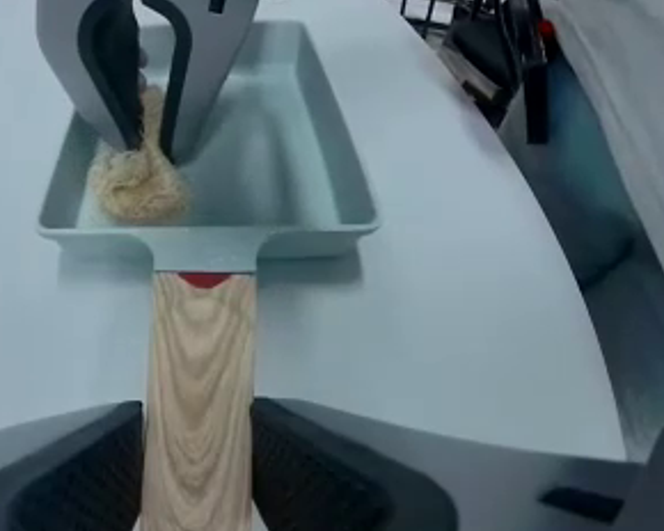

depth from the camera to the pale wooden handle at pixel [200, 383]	10.0 centimeters
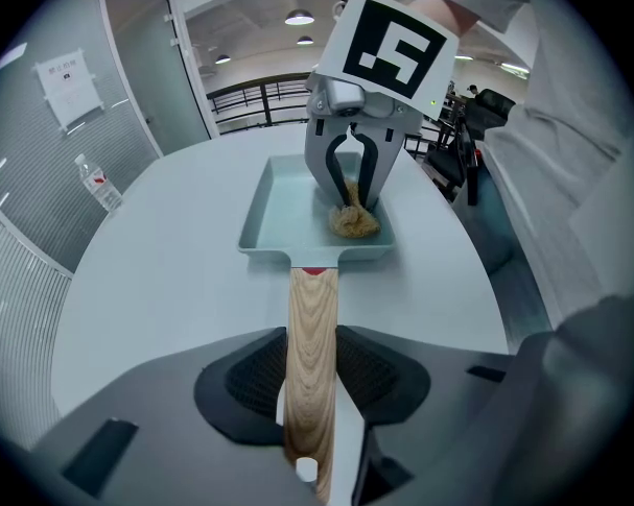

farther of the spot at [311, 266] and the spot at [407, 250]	the spot at [407, 250]
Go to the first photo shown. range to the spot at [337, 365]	15.7 centimeters
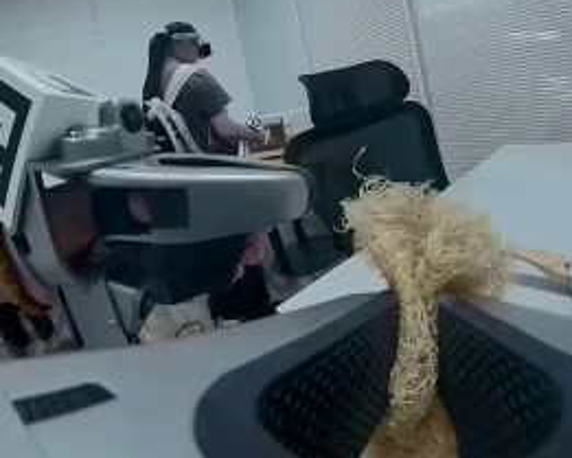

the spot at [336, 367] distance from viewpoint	8.5 centimeters
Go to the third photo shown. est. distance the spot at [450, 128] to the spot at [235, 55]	217.1 centimeters
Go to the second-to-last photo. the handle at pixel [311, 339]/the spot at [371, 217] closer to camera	the handle at pixel [311, 339]
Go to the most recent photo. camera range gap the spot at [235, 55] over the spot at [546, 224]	241.5 centimeters
